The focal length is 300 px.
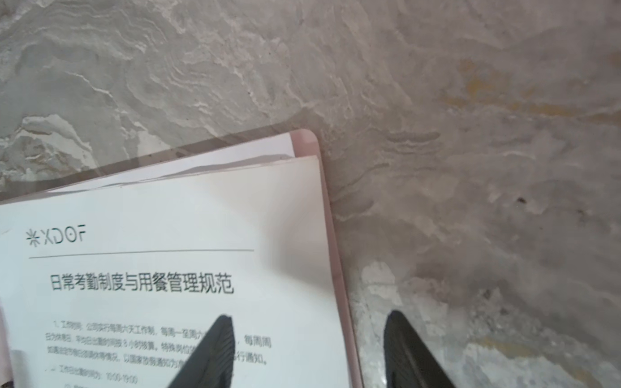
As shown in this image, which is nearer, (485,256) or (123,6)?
(485,256)

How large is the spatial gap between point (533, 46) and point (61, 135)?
0.710ft

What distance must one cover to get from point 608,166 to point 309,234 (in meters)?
0.096

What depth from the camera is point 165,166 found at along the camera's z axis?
0.138m

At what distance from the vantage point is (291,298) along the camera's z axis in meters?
0.128

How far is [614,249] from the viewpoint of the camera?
3.66 inches

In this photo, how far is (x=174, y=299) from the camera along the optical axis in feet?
0.472

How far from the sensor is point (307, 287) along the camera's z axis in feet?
0.410

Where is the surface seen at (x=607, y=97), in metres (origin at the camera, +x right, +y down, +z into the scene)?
(0.086, -0.027, 0.087)

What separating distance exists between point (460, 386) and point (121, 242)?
0.155 meters

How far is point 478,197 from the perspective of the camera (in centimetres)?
10.2

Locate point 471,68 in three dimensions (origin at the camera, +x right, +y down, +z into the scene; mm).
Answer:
(52, -39, 96)

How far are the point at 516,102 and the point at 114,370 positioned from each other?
0.211 m

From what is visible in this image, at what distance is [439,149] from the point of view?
10.3 centimetres

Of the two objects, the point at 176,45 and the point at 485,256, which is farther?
the point at 176,45

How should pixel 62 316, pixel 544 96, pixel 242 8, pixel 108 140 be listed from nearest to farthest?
pixel 544 96
pixel 242 8
pixel 108 140
pixel 62 316

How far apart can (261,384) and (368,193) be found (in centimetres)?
9.1

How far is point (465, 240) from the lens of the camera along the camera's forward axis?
105mm

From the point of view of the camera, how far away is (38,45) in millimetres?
156

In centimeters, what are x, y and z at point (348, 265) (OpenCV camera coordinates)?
(1.4, 2.5, 11.9)

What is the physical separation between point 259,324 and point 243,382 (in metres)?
0.027

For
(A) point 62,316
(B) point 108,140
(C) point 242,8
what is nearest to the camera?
(C) point 242,8

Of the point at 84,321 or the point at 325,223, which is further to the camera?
the point at 84,321
